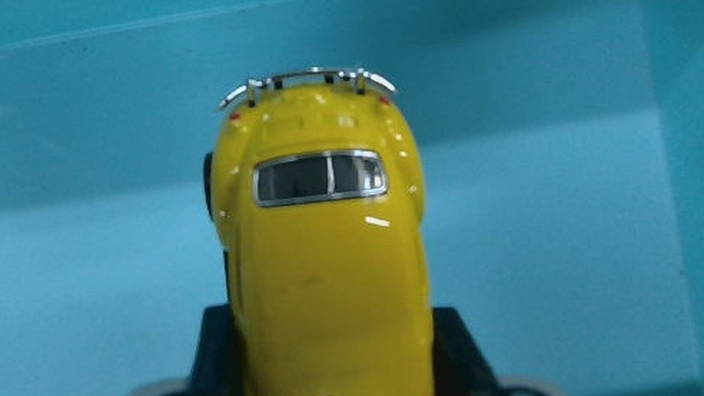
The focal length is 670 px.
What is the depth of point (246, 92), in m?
0.160
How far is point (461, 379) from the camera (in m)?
0.122
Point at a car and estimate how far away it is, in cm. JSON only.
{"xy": [315, 187], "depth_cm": 13.5}
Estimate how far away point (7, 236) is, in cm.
24.7
